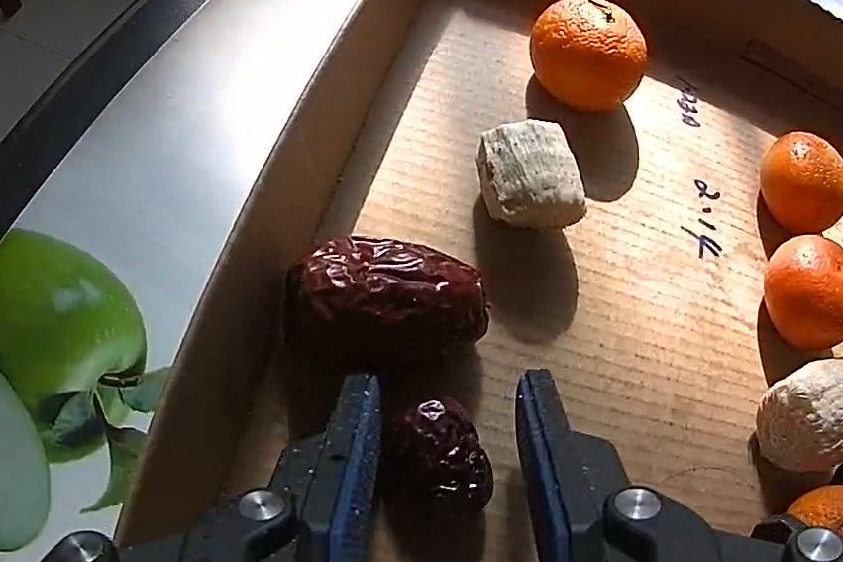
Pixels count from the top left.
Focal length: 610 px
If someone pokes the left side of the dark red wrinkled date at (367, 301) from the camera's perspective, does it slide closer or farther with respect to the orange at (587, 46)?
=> Closer.
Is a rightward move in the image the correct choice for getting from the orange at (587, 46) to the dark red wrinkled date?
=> No.
